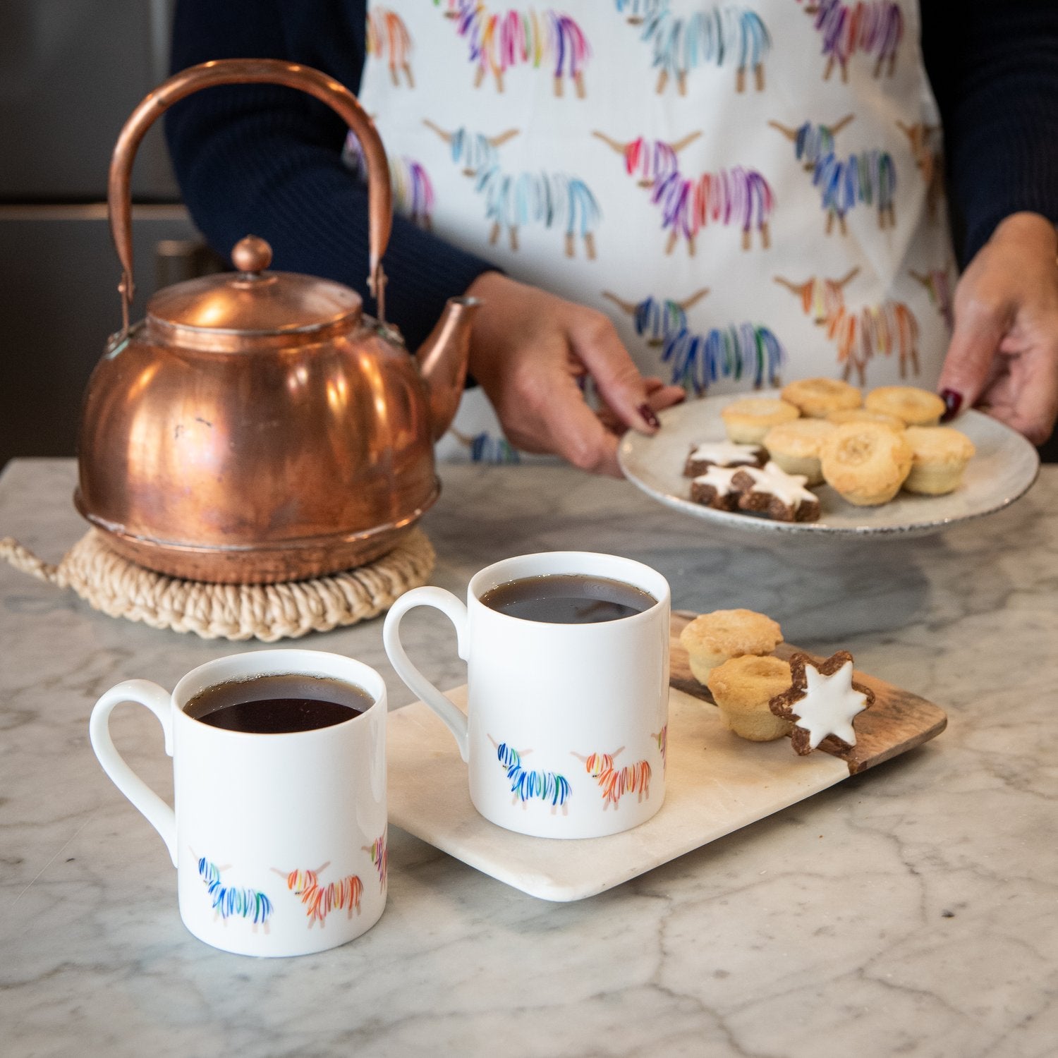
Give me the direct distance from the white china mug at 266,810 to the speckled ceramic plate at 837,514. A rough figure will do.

about 45 centimeters

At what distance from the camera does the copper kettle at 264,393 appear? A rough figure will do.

about 103 centimeters

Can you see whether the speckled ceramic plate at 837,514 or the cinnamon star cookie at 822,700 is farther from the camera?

the speckled ceramic plate

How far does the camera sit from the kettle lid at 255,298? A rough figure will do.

about 105 centimeters

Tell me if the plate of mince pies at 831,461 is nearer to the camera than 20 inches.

no

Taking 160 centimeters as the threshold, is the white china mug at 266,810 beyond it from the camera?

no

